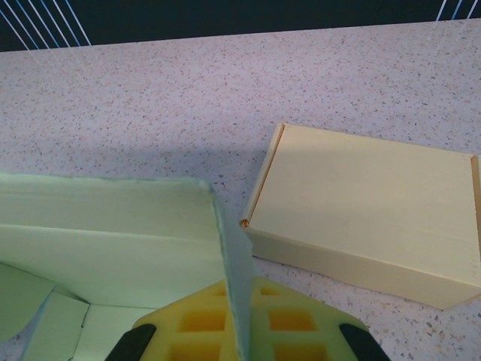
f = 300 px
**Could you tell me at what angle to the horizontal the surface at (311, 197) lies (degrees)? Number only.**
1

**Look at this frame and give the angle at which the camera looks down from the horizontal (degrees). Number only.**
54

